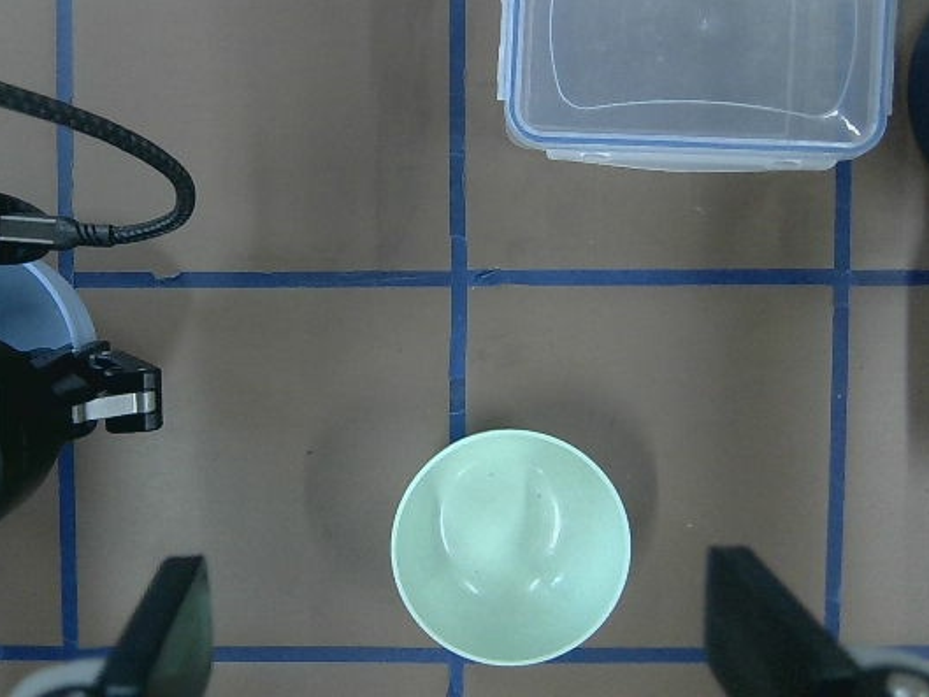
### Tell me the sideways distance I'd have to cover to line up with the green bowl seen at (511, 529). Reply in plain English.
The left-right offset of the green bowl seen at (511, 529) with respect to the end effector is 61 millimeters right.

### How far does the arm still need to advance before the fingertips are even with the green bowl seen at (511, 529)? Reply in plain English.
The gripper's remaining advance to be level with the green bowl seen at (511, 529) is 329 millimeters.

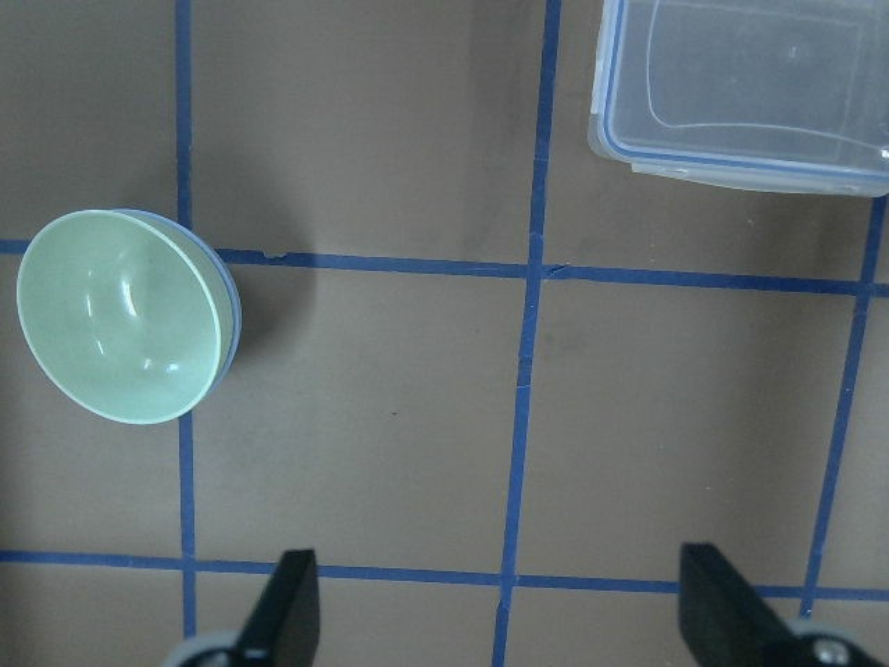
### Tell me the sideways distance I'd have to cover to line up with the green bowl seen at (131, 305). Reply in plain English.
The left-right offset of the green bowl seen at (131, 305) with respect to the end effector is 233 millimeters left.

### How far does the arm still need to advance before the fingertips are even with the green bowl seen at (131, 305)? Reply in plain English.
The gripper's remaining advance to be level with the green bowl seen at (131, 305) is 296 millimeters.

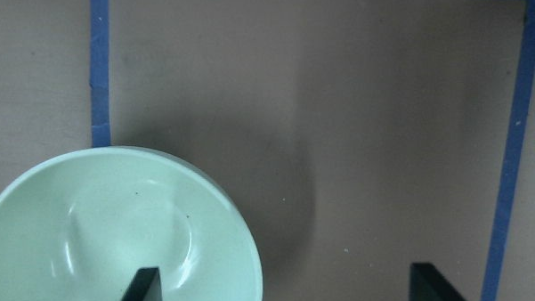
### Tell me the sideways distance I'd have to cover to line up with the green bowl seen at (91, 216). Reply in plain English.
The left-right offset of the green bowl seen at (91, 216) with respect to the end effector is 102 millimeters left.

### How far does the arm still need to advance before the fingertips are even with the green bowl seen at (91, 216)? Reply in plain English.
The gripper's remaining advance to be level with the green bowl seen at (91, 216) is 72 millimeters.

